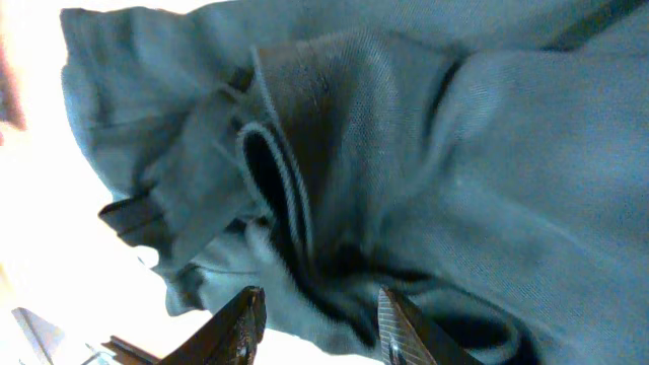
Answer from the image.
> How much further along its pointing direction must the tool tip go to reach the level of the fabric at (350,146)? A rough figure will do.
~0.06 metres
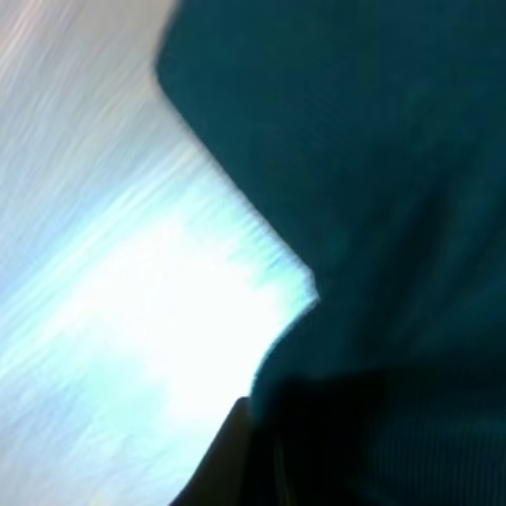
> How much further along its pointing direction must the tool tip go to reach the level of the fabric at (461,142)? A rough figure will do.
~0.02 metres
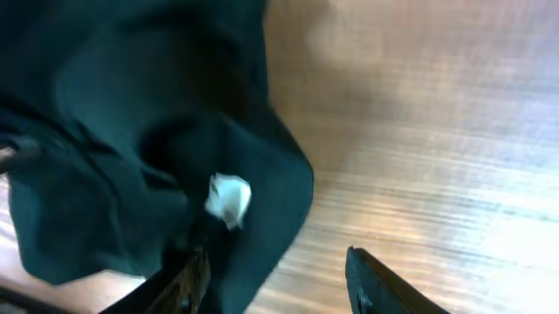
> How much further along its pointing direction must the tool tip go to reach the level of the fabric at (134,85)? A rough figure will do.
~0.07 metres
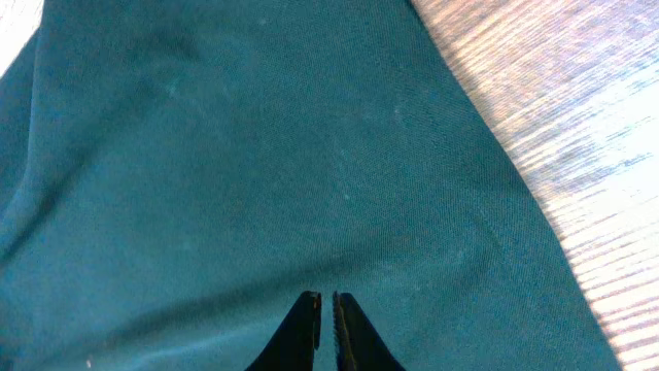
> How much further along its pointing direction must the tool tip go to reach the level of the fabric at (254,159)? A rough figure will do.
~0.08 metres
